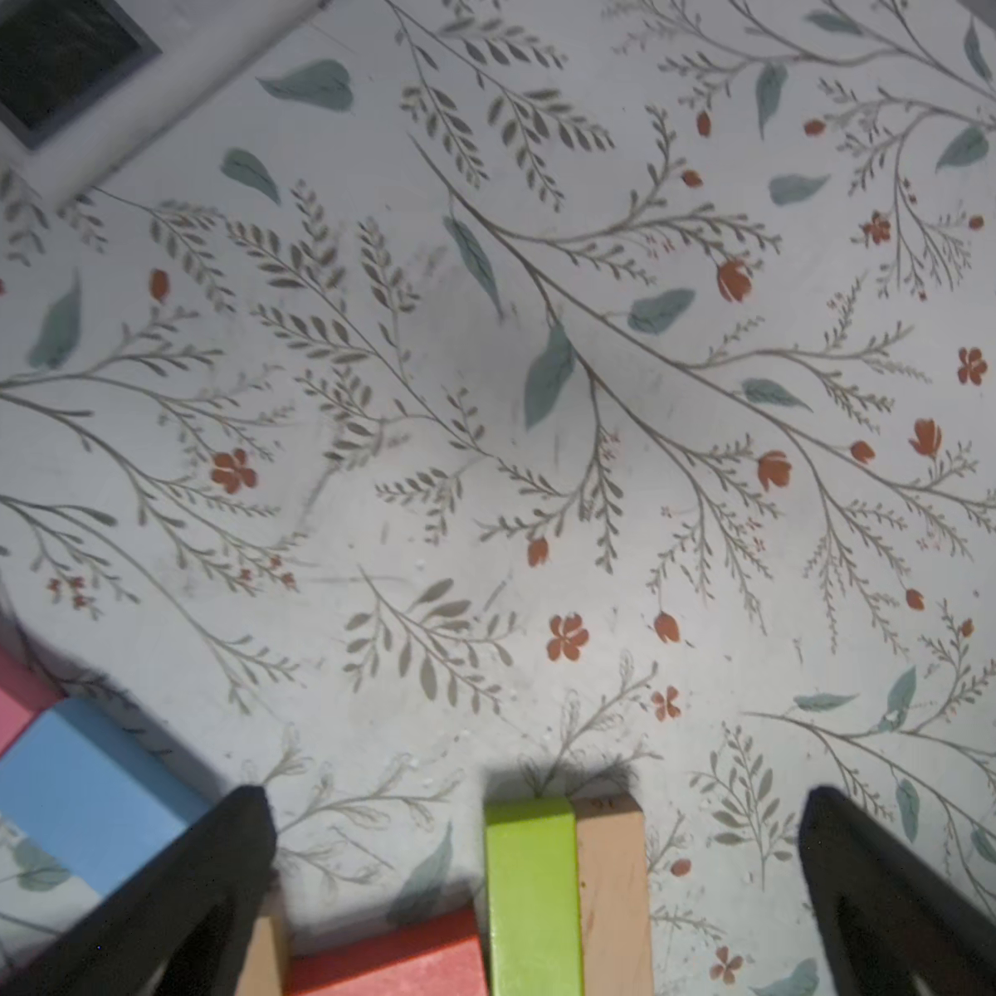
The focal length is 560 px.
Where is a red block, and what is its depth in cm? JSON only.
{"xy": [426, 959], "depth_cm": 17.4}
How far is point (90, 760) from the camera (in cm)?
16.2
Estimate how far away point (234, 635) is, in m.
0.185
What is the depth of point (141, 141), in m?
0.186
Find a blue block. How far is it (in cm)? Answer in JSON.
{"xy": [77, 783], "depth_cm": 16.1}
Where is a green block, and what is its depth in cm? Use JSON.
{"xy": [530, 835], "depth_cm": 18.4}
